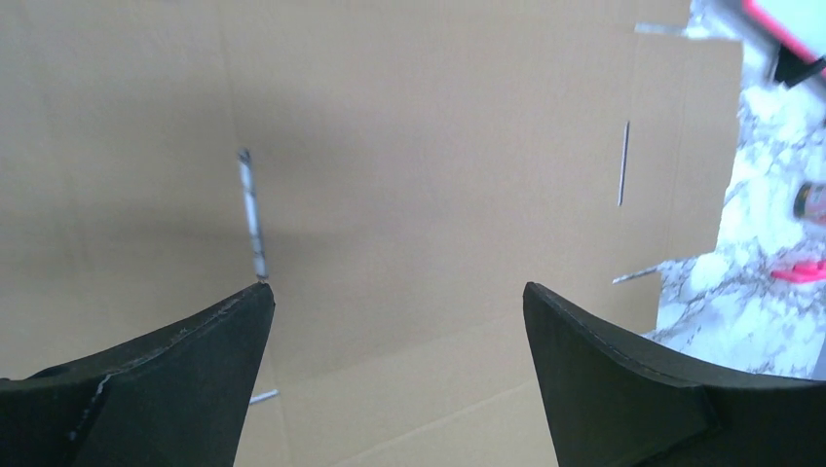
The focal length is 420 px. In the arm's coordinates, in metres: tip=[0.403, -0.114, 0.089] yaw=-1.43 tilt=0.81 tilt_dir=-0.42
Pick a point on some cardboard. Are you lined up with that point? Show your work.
Cardboard: pixel (429, 117)
Going straight down, the gripper lands at: (329, 249)
Offset right in the image: about 0.056 m
Offset up in the image: about 0.066 m
Image right, in the arm's axes = (cos(yaw), sin(yaw)) = (cos(-1.43), sin(-1.43)) = (0.140, -0.990)
Image up, in the arm's axes = (-sin(yaw), cos(yaw)) = (0.990, 0.140)
Move = offset right * image right + offset up * image up = 0.056 * (0.140, -0.990) + 0.066 * (0.990, 0.140) = (0.073, -0.046) m
New position = tip + move = (0.403, -0.114) + (0.073, -0.046) = (0.476, -0.160) m
Distance to move = sqrt(0.073^2 + (-0.046)^2) = 0.086 m
Lined up (within 0.02 m)? 0.086 >= 0.02, so no
